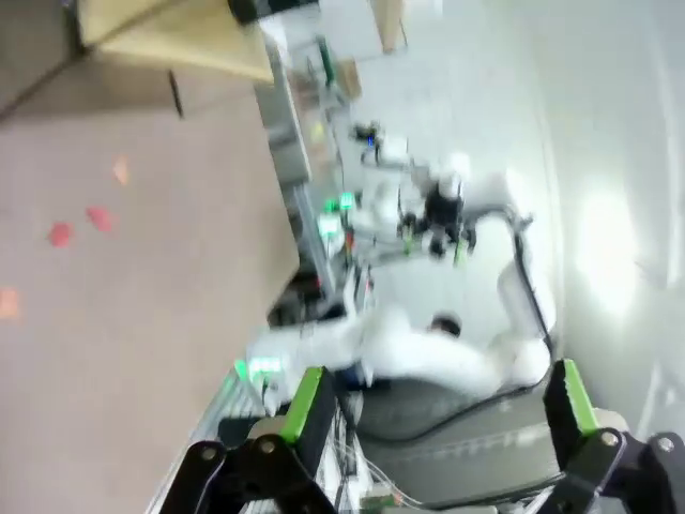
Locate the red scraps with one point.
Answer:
[102,220]

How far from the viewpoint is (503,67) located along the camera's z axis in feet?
7.766

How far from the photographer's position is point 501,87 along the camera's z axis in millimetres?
2423

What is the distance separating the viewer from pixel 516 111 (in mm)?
2492

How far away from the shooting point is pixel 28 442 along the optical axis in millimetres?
236

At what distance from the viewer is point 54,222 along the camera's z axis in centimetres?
34.2
